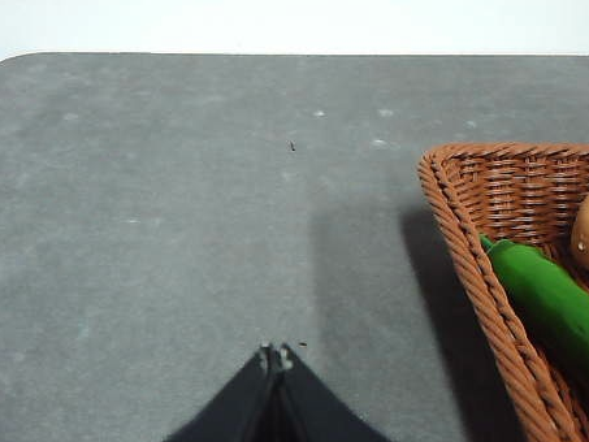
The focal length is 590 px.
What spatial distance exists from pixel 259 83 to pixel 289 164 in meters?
0.199

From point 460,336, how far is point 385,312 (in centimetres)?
4.1

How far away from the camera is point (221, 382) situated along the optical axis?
28.1cm

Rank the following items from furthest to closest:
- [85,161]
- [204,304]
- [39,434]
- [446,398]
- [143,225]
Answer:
[85,161] → [143,225] → [204,304] → [446,398] → [39,434]

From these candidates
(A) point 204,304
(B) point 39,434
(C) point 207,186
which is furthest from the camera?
(C) point 207,186

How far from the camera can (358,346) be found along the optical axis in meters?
0.306

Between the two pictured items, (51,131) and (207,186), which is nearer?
(207,186)

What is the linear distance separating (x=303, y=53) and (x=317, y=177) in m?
0.332

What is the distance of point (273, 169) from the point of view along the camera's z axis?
0.476 m

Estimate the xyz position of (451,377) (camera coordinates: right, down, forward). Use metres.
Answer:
(0.077, 0.077, 0.289)

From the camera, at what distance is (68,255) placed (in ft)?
1.204

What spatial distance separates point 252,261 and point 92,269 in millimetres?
97

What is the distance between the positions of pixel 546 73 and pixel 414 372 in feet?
1.732

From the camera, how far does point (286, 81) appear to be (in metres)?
0.661

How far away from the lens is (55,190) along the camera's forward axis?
438 mm

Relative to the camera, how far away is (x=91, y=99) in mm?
602

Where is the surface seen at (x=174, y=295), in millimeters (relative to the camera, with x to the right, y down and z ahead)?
(-69, 43, 336)

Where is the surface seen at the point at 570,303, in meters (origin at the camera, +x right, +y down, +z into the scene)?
(0.125, 0.038, 0.272)

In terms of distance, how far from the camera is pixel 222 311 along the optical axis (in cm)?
32.6

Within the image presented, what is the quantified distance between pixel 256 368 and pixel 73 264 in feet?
0.905

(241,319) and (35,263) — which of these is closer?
(241,319)

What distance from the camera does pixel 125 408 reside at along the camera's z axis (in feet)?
0.872

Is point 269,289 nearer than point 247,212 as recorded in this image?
Yes
